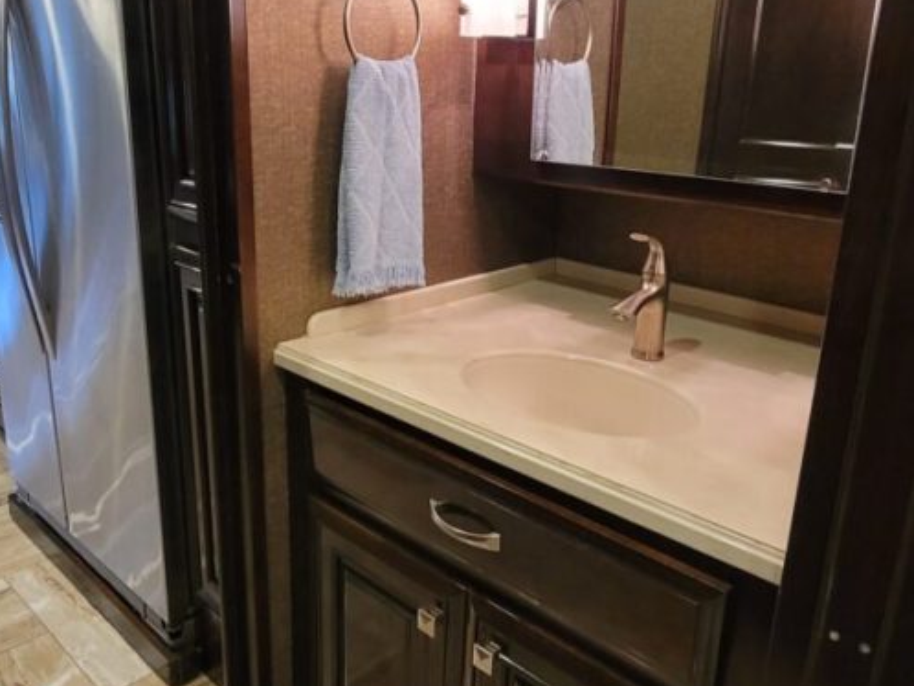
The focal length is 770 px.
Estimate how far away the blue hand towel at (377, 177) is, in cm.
123.2
